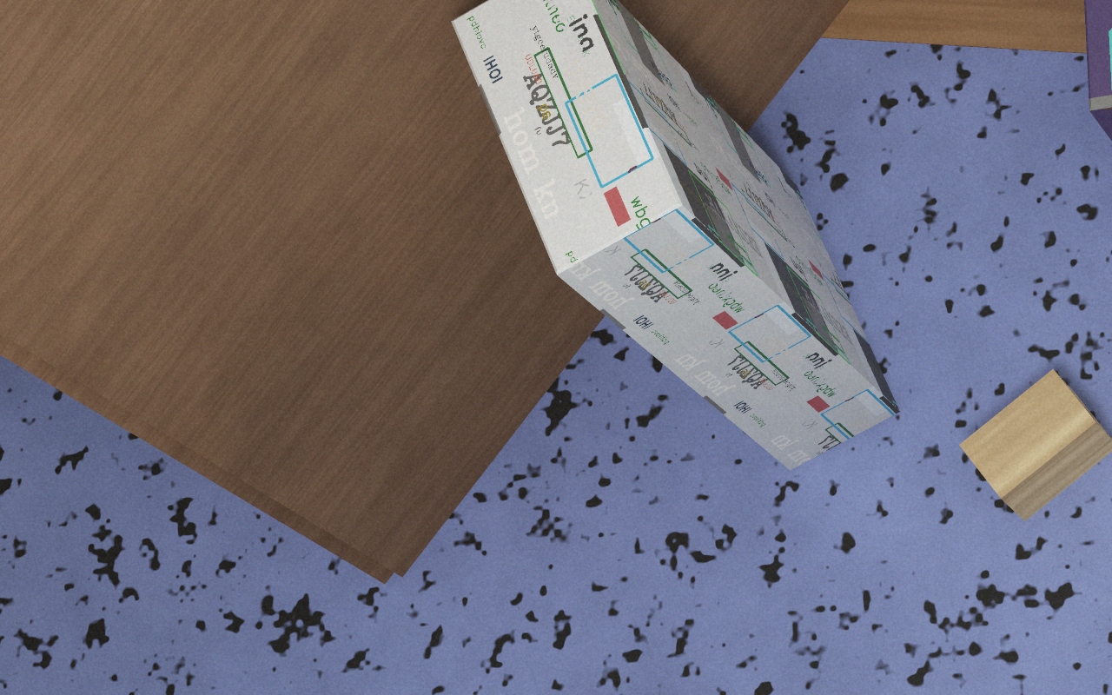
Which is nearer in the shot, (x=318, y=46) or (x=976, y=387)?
(x=318, y=46)

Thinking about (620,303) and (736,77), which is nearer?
(620,303)

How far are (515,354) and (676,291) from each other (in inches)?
6.01

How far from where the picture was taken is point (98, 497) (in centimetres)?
126.8

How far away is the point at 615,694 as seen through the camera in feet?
3.841

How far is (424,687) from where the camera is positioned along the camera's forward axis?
1.198 m

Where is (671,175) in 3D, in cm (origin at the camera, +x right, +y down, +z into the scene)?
(3.1, -4.6, 101.0)

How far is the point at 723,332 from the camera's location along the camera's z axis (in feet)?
3.523

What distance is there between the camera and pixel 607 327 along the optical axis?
47.72 inches

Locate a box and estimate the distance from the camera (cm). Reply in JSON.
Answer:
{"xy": [675, 221], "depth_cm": 100.8}

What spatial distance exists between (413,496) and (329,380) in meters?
0.082

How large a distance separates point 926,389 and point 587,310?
114mm

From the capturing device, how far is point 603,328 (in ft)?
3.978

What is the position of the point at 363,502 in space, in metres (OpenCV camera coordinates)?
(-0.059, 0.048, 1.171)

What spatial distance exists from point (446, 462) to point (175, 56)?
0.244 meters

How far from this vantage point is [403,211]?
1.099 metres

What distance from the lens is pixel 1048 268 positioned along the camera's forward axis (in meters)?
1.158

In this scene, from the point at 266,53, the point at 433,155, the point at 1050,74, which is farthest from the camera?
the point at 1050,74
